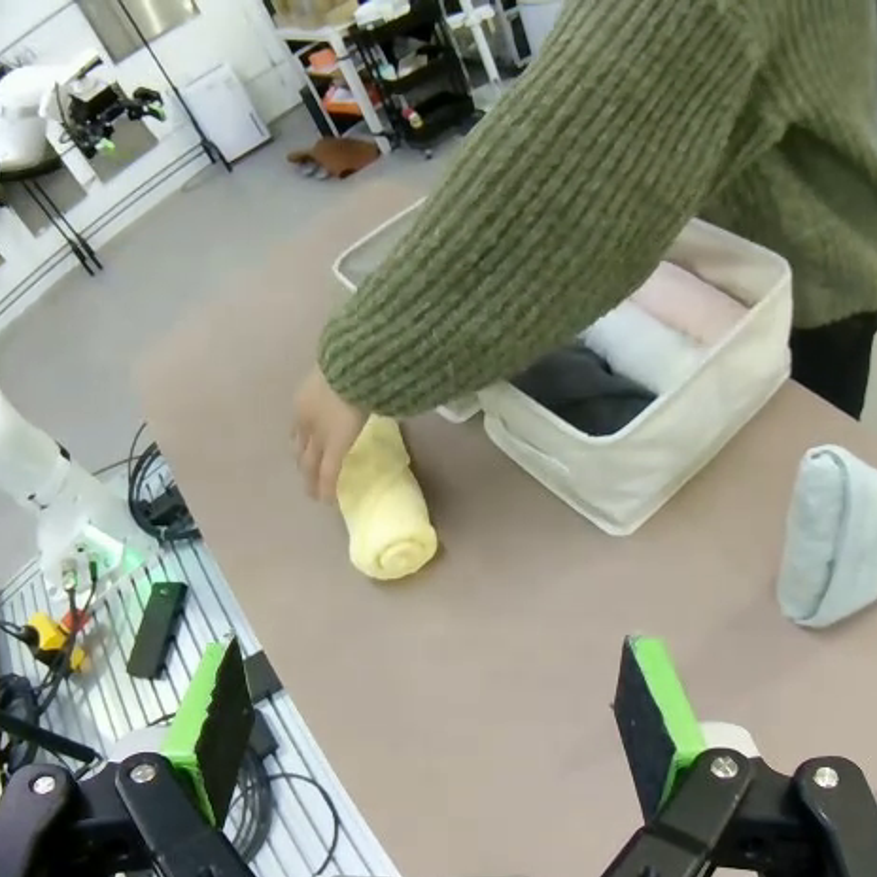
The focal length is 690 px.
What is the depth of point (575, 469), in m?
0.584
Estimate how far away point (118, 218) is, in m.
3.798
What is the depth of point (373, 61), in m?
2.788
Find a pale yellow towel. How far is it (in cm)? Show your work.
Pixel: (382, 501)
Endpoints: (343, 511), (418, 486)
Size in pixels = √((418 − 343)² + (511 − 486)²) = 79 px
Real size ≈ 7.8 cm
Distance = focal length × real size / size in pixels = 690 × 7.8 / 79 = 68.1 cm
